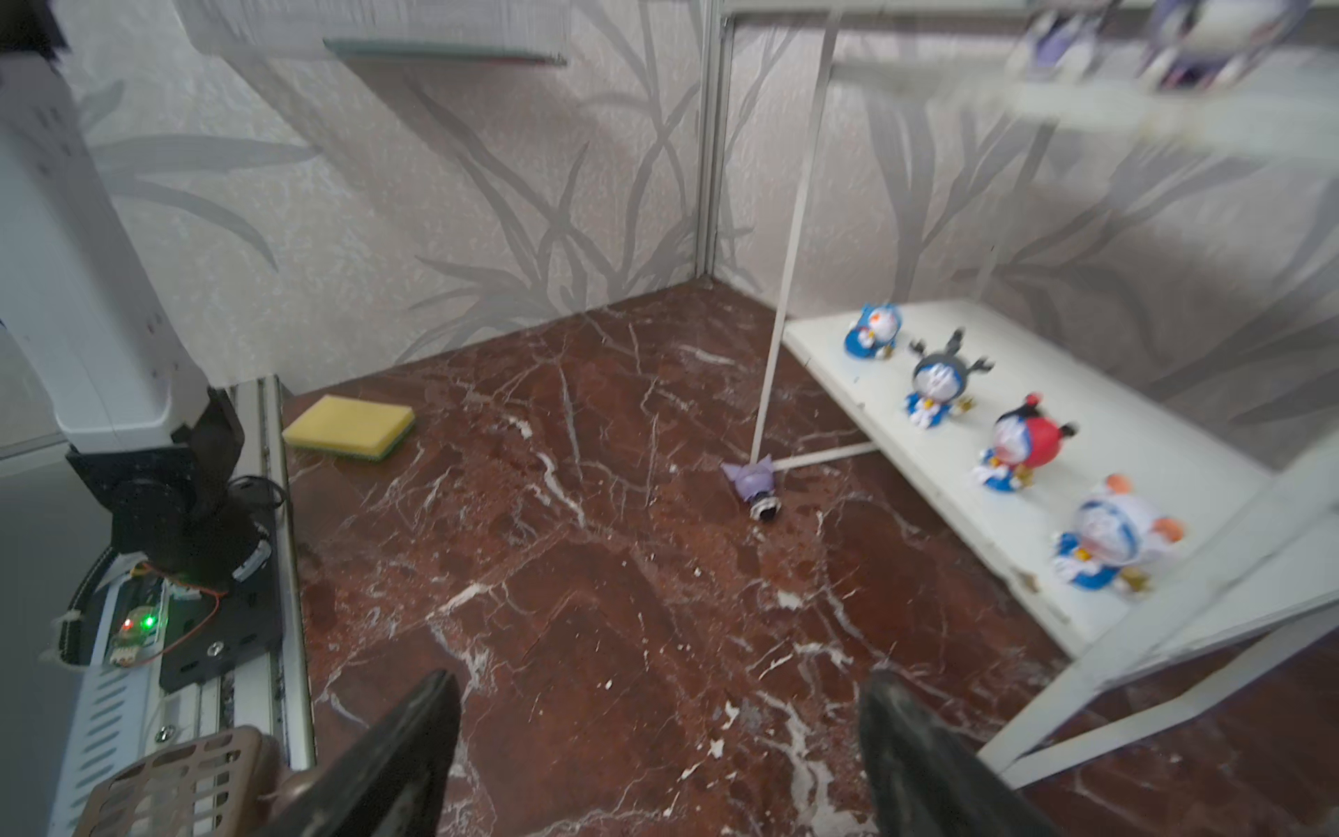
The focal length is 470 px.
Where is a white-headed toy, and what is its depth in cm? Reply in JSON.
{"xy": [1123, 536], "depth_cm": 19.3}
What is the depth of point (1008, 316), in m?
0.556
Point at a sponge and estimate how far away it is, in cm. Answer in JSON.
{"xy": [356, 428], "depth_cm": 52.2}
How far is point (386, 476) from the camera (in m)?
0.498
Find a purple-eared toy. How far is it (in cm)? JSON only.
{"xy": [750, 478], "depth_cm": 45.8}
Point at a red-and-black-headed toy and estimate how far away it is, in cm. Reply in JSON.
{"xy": [1029, 437], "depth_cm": 23.7}
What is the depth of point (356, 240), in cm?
62.1
